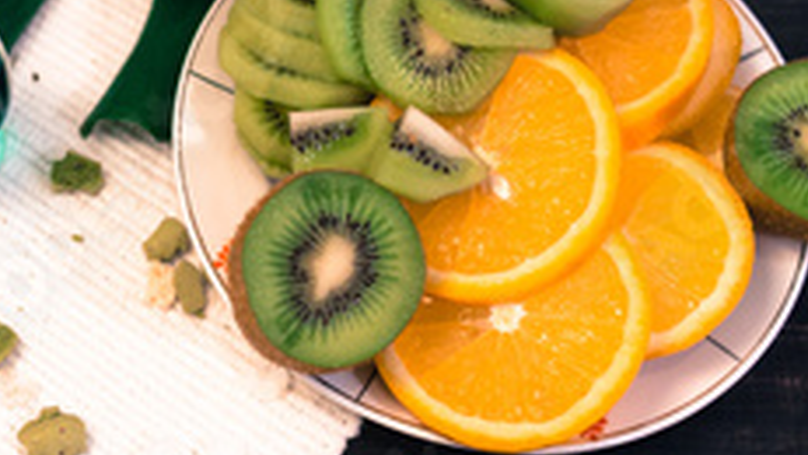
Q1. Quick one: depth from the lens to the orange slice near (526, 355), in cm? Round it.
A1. Roughly 58 cm.

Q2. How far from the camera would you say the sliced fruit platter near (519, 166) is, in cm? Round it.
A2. It's 58 cm away.

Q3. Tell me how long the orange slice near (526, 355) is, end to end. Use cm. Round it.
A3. About 7 cm.

